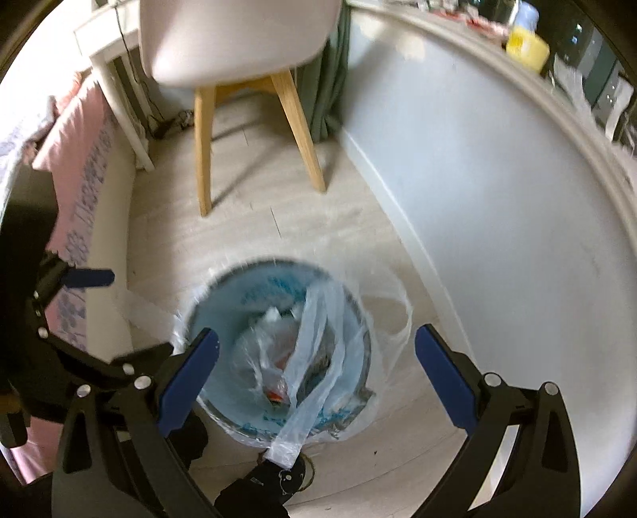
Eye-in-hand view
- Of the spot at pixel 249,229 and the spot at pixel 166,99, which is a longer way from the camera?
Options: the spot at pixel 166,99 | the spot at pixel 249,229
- the spot at pixel 166,99
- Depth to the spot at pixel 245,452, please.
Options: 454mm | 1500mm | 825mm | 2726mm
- 454mm
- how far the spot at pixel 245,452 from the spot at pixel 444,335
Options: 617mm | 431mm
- 617mm
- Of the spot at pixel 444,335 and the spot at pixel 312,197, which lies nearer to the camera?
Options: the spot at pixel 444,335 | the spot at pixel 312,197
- the spot at pixel 444,335
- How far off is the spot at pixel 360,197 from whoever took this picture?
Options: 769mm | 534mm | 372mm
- 769mm
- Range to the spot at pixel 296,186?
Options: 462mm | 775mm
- 775mm
